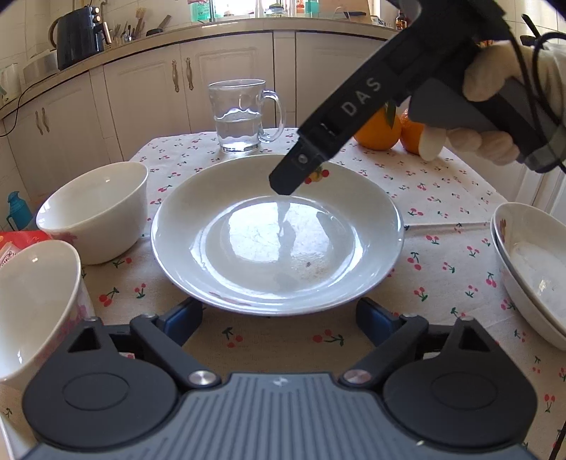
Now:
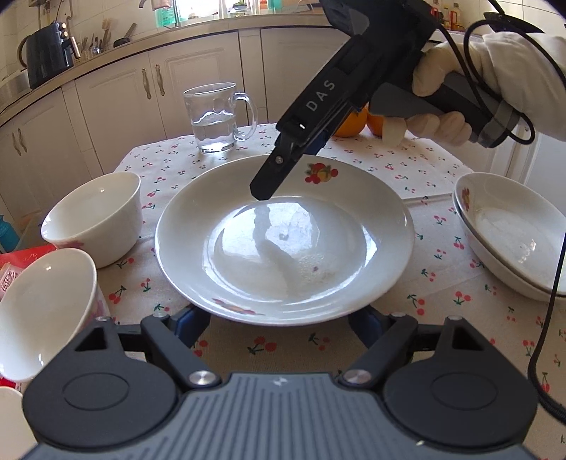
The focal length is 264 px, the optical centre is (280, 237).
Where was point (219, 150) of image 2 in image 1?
[242, 150]
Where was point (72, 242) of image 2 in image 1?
[64, 234]
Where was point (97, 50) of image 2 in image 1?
[129, 38]
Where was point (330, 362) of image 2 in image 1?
hidden
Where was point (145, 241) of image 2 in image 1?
[147, 240]
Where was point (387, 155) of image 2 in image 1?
[420, 174]
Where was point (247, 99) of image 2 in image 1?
[276, 98]
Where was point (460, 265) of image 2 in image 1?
[492, 305]
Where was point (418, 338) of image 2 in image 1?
on the gripper
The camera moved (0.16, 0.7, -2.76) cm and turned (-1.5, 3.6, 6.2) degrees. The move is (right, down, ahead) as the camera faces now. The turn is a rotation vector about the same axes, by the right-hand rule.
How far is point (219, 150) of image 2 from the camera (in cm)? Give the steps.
Same point in image 1: (242, 150)
Lens distortion: small
Corrected for the turn = (242, 150) rotated by (1.5, -3.6, -6.2) degrees = (215, 147)
Disparity in x = 215 − 219 = -4 px, too small to triangulate
Estimated depth ≈ 36.9 cm
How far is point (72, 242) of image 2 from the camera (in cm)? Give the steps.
Same point in image 1: (64, 234)
Lens distortion: too large to triangulate
Estimated depth ≈ 15.4 cm
